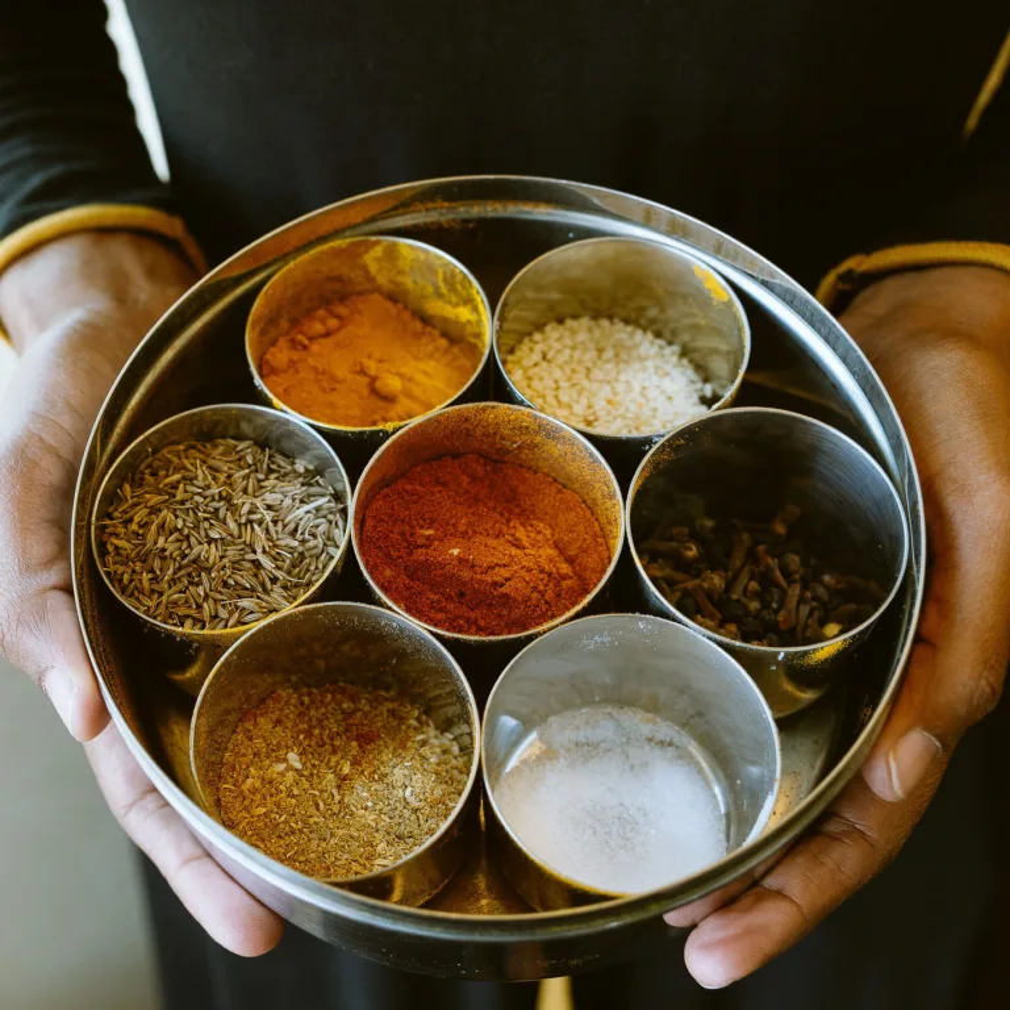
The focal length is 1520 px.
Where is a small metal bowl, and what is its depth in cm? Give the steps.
Position in the image: (767, 479)
Endpoints: (698, 418), (862, 639)
Apparent size = √((862 − 698)² + (639 − 418)²) = 275 px
Real size ≈ 6.3 cm
Distance from the camera = focal length × real size ÷ apparent size = 1520 × 6.3 ÷ 275 = 34.8 cm
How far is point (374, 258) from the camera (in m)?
0.371
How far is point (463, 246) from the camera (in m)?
0.380
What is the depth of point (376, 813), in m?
0.317
